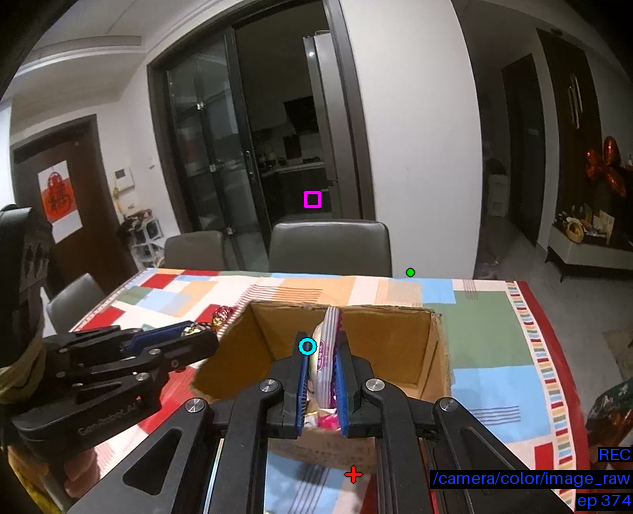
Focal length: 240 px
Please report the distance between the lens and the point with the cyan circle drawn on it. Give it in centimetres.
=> The depth is 10.6 cm.
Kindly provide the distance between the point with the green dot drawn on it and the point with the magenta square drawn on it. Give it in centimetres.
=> About 235.0 cm.
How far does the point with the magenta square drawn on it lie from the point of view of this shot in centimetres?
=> Looks like 340.5 cm.
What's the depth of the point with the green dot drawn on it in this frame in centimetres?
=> Its depth is about 140.2 cm.
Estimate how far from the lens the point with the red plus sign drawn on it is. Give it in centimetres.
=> The depth is 21.9 cm.
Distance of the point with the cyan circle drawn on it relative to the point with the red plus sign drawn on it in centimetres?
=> Looks like 24.5 cm.
